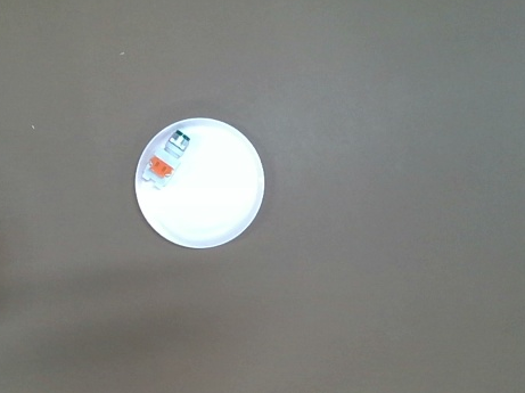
How wide is the pink plate seen at (219, 198), so I know how far to open the claw? Roughly is fine. -> 19 cm
Tell me how far into the scene the pink plate seen at (219, 198) sits, measured from the camera. Roughly is fine. -> 65 cm
